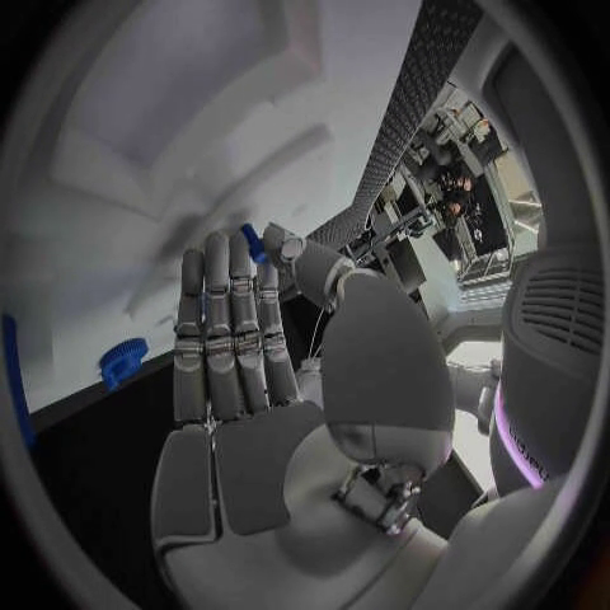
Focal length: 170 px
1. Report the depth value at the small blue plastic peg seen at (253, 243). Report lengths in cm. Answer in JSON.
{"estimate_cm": 10.9}
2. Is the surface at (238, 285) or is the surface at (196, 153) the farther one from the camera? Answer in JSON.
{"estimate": "surface at (238, 285)"}
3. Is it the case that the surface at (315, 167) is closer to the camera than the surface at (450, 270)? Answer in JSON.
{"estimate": true}
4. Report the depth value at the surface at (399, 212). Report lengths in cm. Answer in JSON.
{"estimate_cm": 128.1}
